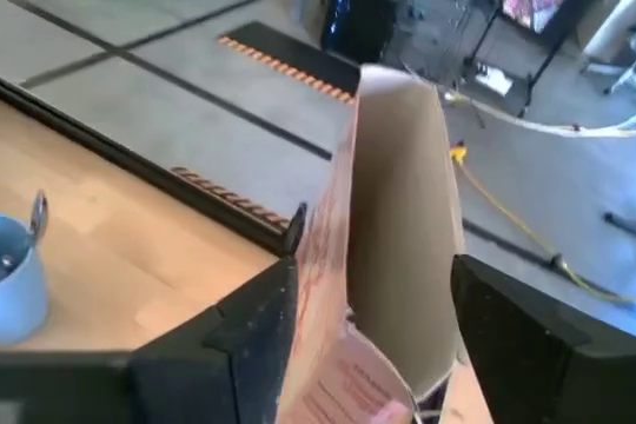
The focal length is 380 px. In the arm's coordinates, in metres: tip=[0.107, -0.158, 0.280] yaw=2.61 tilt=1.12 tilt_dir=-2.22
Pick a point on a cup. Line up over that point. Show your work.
Cup: at (2, 292)
Where the gripper would land: below the picture
Gap right in the picture: about -0.205 m
Gap up in the picture: about 0.078 m
Picture right, in the arm's axes = (cos(yaw), sin(yaw)) = (cos(2.61), sin(2.61)) = (-0.862, 0.507)
Picture up, in the arm's axes = (-sin(yaw), cos(yaw)) = (-0.507, -0.862)
Move = gap right * picture right + gap up * picture up = -0.205 * (-0.862, 0.507) + 0.078 * (-0.507, -0.862) = (0.137, -0.171) m
New position = tip + move = (0.107, -0.158) + (0.137, -0.171) = (0.244, -0.329) m
Distance to move = sqrt(0.137^2 + (-0.171)^2) = 0.219 m
Already lined up (within 0.02 m)? 0.219 >= 0.02, so no
